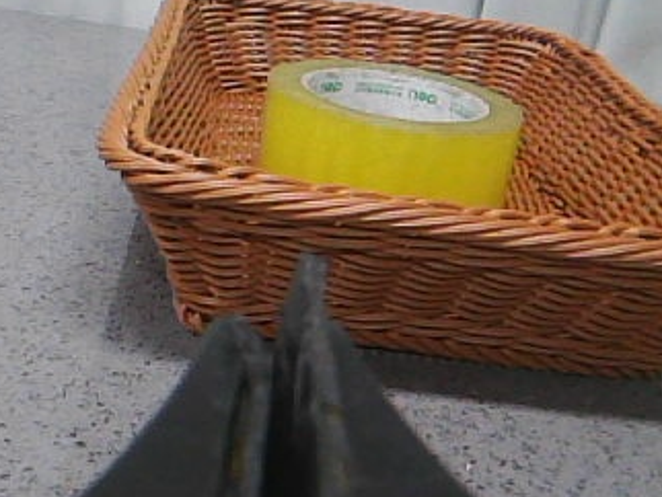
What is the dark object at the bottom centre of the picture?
It looks like the tips of your own gripper.
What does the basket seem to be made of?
It seems to be made of woven wicker or a wicker-like material.
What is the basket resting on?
The basket is resting on a grey speckled surface.
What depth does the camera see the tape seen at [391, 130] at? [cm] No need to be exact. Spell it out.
Thirty-eight centimetres.
